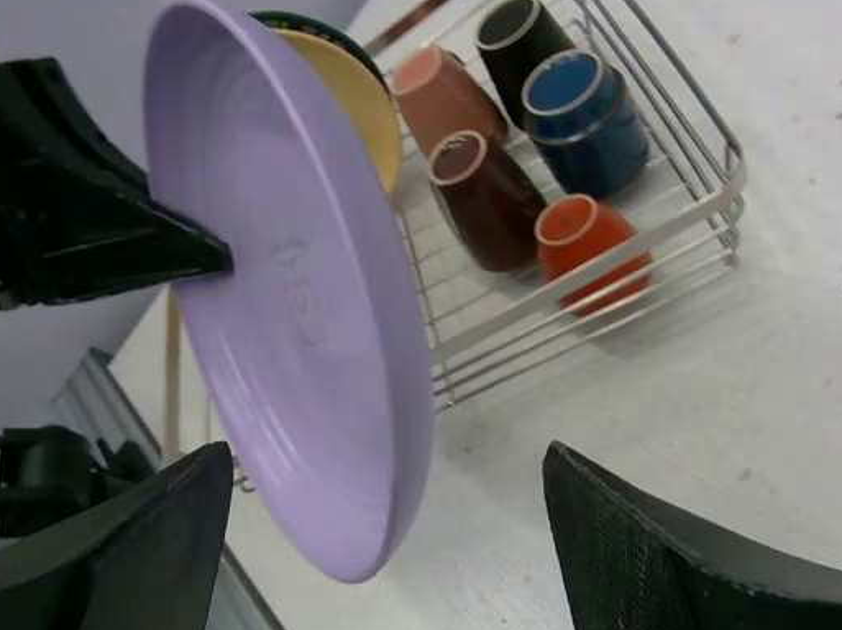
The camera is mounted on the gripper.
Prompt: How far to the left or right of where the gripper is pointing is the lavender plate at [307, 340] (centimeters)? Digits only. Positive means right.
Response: -2.9

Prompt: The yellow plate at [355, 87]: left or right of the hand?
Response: left

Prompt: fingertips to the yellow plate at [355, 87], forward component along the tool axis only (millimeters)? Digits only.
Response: 396

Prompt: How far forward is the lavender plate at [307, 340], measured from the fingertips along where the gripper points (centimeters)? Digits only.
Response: 7.7

